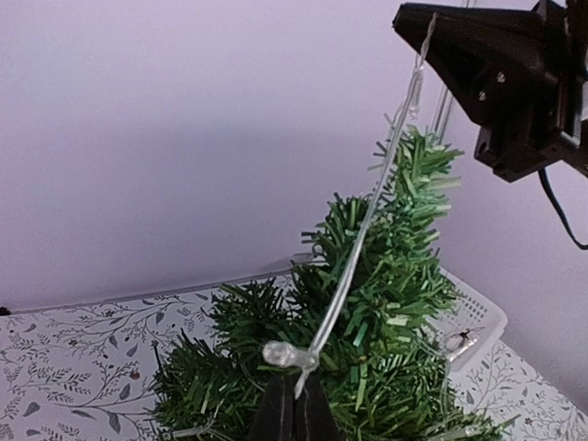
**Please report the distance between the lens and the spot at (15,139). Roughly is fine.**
0.40 meters

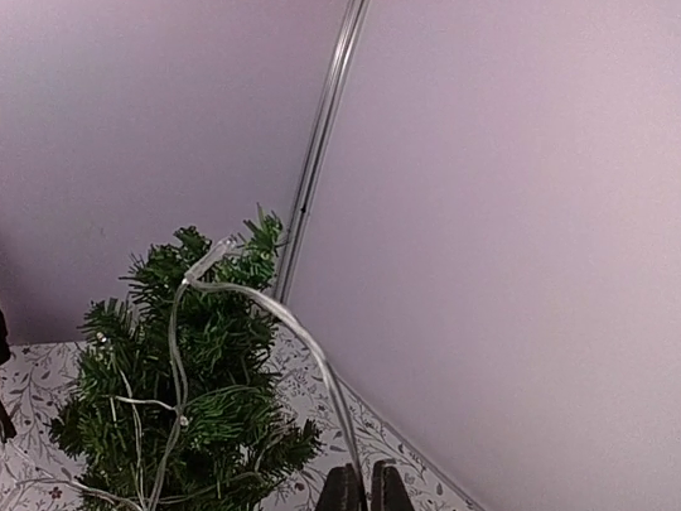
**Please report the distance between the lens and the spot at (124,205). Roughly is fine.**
0.74 meters

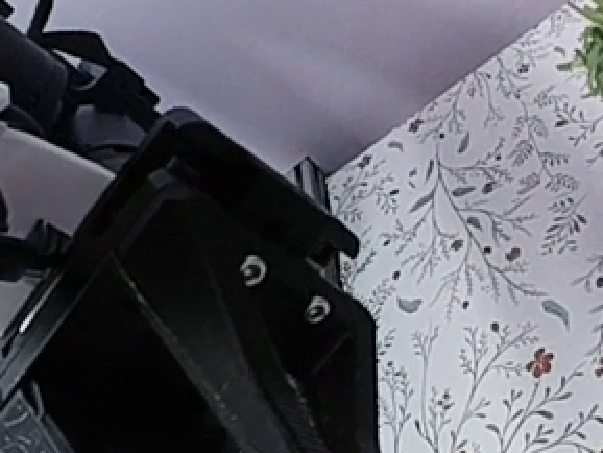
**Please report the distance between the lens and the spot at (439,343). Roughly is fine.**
0.49 meters

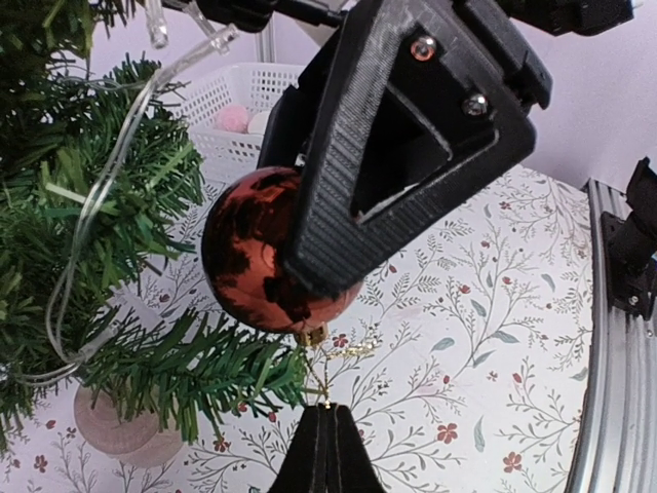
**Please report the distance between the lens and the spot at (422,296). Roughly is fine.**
0.34 meters

